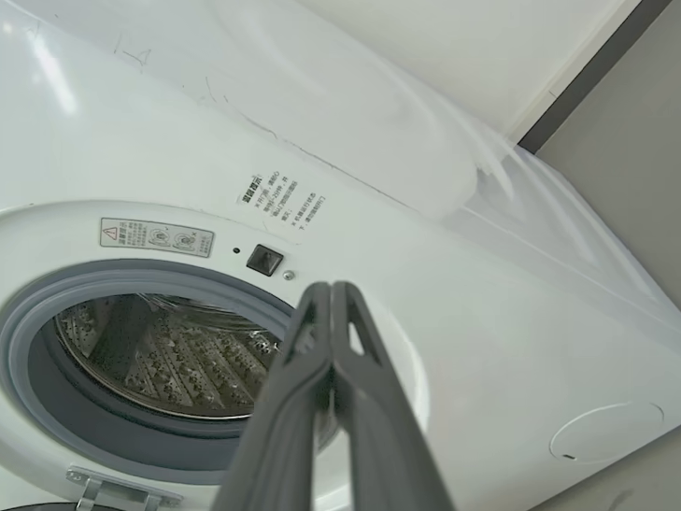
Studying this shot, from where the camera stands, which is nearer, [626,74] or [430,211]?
[430,211]

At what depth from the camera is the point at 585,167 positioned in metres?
0.805

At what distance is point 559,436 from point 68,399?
1.762ft

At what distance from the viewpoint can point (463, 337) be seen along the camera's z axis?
378 millimetres

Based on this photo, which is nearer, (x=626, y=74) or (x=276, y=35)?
(x=276, y=35)

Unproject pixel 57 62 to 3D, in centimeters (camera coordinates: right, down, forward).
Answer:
(-15.4, -10.5, 24.5)

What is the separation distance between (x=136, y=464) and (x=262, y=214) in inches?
15.93

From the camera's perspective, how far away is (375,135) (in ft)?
1.277

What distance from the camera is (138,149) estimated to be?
275 mm

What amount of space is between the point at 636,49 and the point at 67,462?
3.514 feet

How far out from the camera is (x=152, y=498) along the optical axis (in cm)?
56.2

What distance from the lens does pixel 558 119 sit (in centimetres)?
89.7

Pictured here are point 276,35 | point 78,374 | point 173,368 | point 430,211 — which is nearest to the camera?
point 430,211

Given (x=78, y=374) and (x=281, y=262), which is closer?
(x=281, y=262)

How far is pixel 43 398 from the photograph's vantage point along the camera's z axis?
18.16 inches

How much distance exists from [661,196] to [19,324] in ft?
2.575

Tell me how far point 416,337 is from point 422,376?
0.053 m

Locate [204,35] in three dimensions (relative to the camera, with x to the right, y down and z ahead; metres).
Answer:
(-0.101, -0.163, 0.339)

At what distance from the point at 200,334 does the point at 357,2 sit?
654 millimetres

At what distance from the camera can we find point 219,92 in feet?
0.911

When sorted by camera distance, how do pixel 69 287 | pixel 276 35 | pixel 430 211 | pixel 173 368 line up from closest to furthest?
pixel 430 211, pixel 69 287, pixel 276 35, pixel 173 368

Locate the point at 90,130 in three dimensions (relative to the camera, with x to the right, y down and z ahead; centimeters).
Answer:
(-14.8, -7.4, 26.8)

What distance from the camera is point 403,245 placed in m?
0.322
